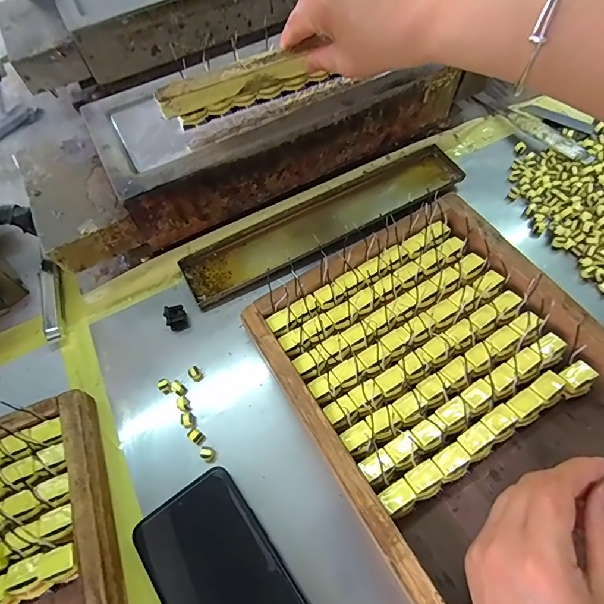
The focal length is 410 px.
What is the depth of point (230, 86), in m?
0.324
